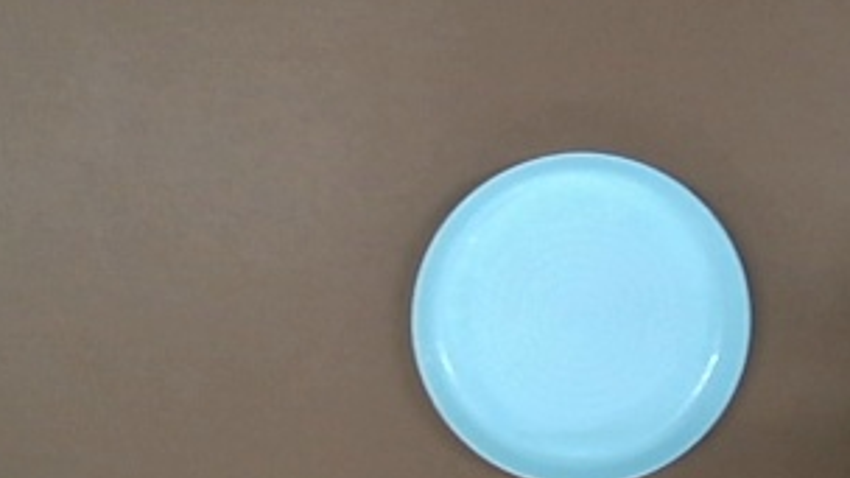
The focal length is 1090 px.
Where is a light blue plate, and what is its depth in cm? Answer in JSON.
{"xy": [582, 308], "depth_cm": 61.3}
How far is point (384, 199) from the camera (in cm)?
61.5
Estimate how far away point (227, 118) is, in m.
0.61
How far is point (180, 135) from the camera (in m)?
0.61
